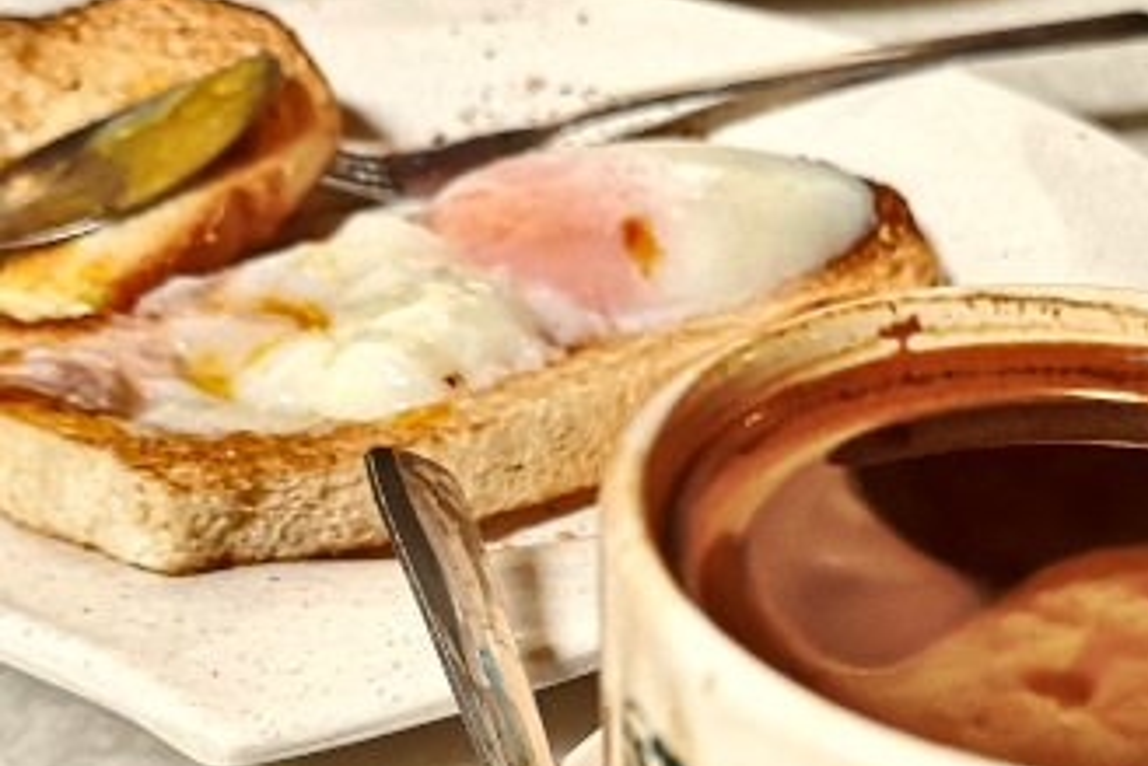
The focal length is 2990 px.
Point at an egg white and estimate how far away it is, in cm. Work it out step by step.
Location: (467, 285)
Edge pixels: (47, 389), (866, 187)
Size in pixels = sqrt((866 - 47)^2 + (389 - 187)^2) = 844 px
Real size ≈ 11.9 cm
Distance from the camera = focal length * real size / size in pixels = 2990 * 11.9 / 844 = 42.2 cm
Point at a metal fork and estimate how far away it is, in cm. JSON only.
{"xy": [701, 96], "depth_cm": 49.5}
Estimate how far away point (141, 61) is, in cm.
49.9
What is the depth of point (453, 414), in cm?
38.8
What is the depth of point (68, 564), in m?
0.362
